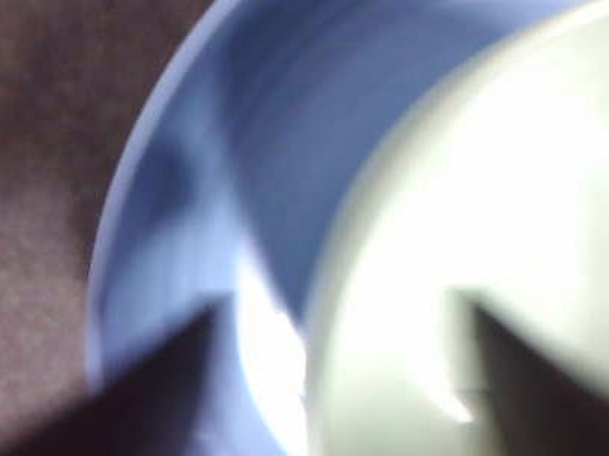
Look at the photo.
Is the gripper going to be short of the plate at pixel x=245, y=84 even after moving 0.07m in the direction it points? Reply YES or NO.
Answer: NO
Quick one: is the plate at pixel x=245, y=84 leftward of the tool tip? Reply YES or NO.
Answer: YES
